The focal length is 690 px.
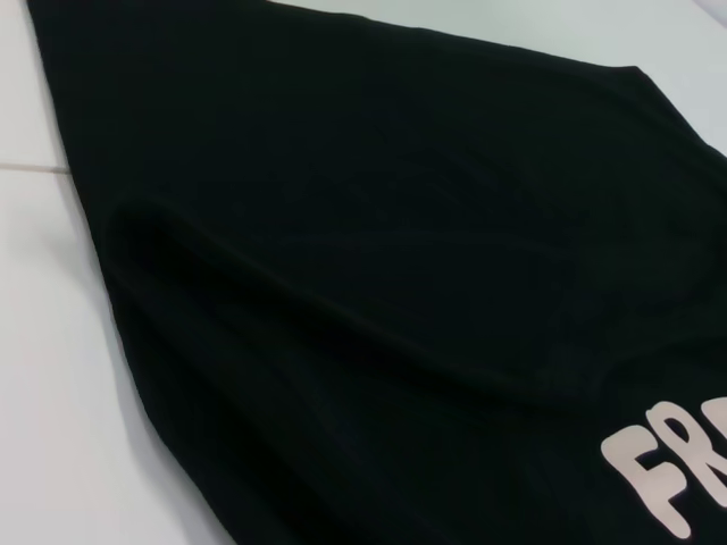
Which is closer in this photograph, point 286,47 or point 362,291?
point 362,291

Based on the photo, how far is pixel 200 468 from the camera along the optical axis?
213mm

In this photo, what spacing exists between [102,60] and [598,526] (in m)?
0.30

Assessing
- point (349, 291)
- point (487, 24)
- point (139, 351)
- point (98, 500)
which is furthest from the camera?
point (487, 24)

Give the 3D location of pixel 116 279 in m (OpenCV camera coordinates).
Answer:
(-0.086, 0.001, 0.249)

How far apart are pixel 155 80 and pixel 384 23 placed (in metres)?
0.21

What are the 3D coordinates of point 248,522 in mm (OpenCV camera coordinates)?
(-32, 72, 205)

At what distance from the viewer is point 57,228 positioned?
10.31 inches

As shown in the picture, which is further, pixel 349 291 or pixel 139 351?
pixel 349 291

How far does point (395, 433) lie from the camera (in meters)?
0.24

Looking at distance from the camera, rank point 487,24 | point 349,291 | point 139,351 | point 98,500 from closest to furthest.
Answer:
point 98,500
point 139,351
point 349,291
point 487,24

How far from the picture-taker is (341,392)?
243mm

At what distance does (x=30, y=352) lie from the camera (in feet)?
0.73

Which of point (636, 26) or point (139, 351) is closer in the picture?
point (139, 351)

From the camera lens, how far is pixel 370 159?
0.36 m

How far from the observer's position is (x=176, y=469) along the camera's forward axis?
215mm

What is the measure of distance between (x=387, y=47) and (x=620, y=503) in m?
0.33

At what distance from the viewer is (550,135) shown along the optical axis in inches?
18.51

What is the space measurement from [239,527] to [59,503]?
0.05m

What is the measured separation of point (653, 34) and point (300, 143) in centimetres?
59.3

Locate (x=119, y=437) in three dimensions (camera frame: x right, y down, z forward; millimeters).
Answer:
(-72, 49, 214)

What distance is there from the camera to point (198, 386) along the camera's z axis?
22.7 cm

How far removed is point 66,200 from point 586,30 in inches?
22.83
